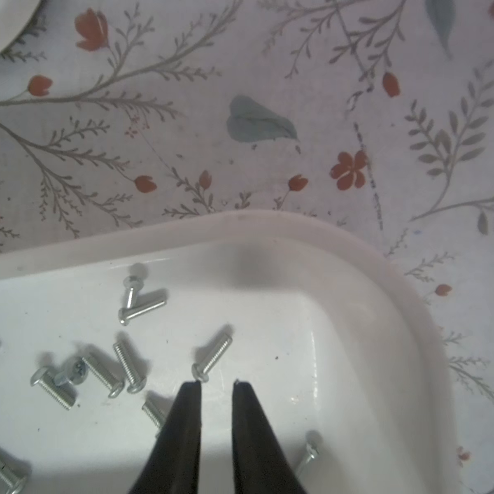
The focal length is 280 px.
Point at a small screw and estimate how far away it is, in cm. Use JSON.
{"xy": [113, 383], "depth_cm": 13.7}
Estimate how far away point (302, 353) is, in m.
0.134
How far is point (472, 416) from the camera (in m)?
0.138
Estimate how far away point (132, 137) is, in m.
0.125
